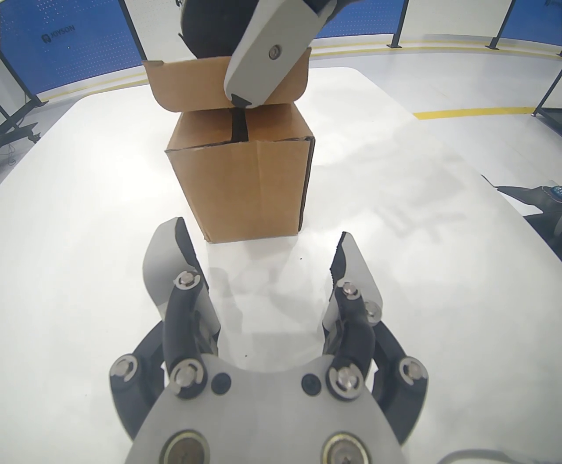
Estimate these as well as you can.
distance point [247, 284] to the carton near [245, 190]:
69 millimeters
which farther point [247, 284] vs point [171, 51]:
point [171, 51]
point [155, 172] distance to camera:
247 millimeters
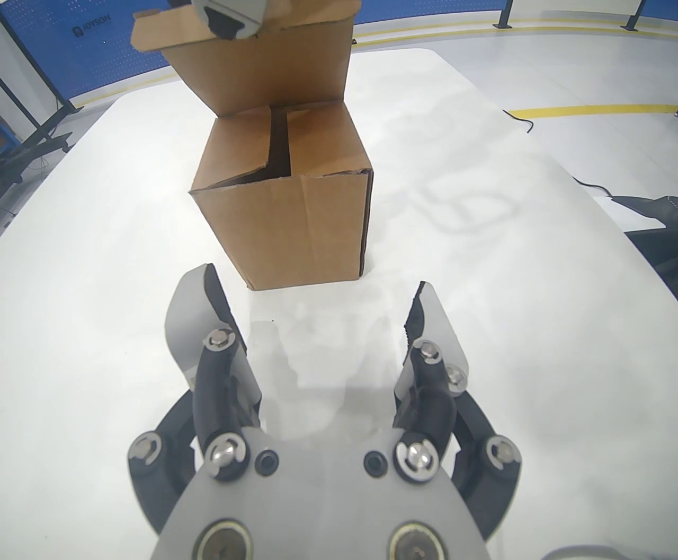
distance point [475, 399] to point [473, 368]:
16 millimeters
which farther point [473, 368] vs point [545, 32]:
point [545, 32]
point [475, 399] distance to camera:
130 millimeters
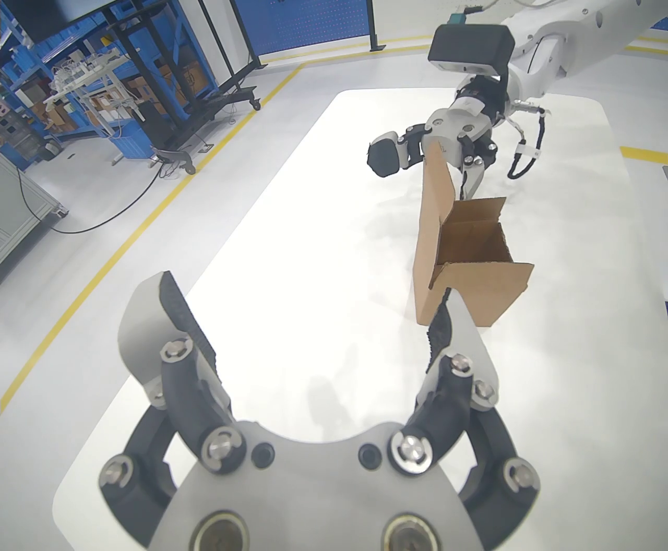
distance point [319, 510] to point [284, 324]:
280 millimeters
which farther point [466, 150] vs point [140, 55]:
point [140, 55]
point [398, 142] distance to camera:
311 millimeters
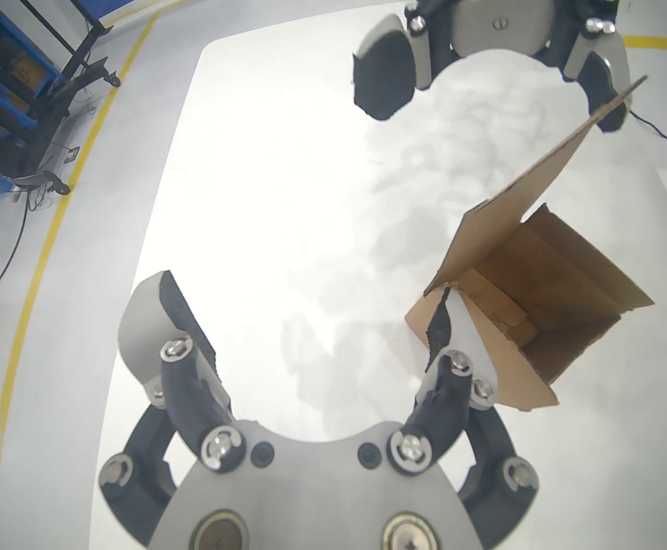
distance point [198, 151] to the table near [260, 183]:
124 millimeters
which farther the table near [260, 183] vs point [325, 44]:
point [325, 44]
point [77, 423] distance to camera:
945 millimeters
